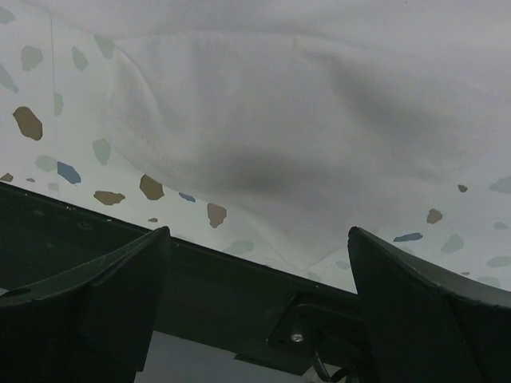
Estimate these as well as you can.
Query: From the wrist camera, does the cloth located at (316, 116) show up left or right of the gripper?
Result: right
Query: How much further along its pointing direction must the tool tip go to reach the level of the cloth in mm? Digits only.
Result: 42
